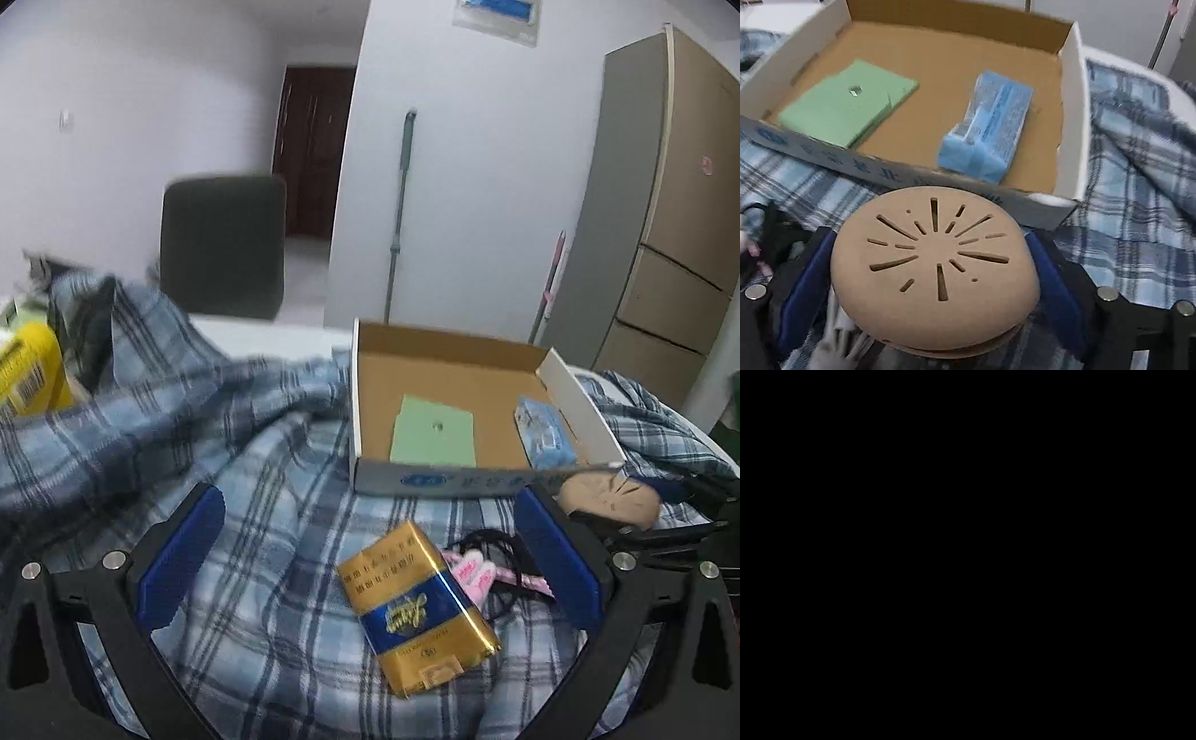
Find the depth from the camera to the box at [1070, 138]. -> 18.8 cm.
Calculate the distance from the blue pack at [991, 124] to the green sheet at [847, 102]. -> 11.1 cm.
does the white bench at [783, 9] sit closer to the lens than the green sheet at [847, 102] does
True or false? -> False.
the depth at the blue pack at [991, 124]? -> 17.7 cm.
